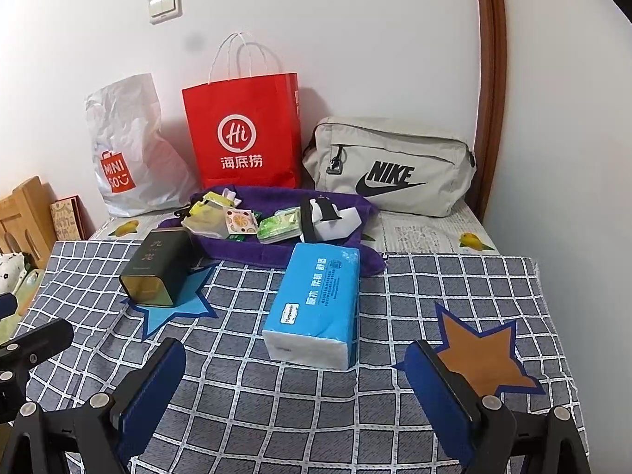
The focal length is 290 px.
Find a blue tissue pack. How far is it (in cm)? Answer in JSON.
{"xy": [308, 328], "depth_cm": 27.7}
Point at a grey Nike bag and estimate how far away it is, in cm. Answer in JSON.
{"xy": [406, 167], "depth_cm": 51.5}
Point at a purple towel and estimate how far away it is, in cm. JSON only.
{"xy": [267, 201], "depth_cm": 59.7}
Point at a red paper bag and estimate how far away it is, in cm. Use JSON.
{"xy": [244, 121], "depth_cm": 52.8}
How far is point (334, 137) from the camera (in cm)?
54.8
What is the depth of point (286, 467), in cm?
20.3
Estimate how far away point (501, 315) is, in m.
0.33
